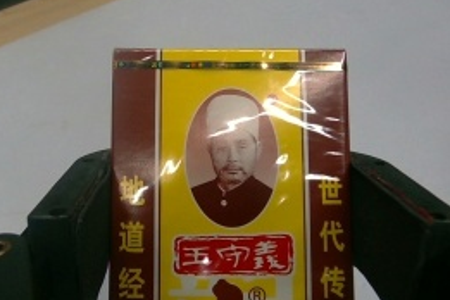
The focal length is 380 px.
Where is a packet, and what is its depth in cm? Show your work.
Location: (230, 280)
Opposite edges: (112, 205), (349, 205)
Size in the image = 349 - 112 = 237 px
Actual size ~ 5.5 cm
Distance from the camera = focal length * actual size / size in the image = 380 * 5.5 / 237 = 8.8 cm
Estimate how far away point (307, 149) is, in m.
0.088
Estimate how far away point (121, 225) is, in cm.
8.6
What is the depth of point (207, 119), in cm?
8.9
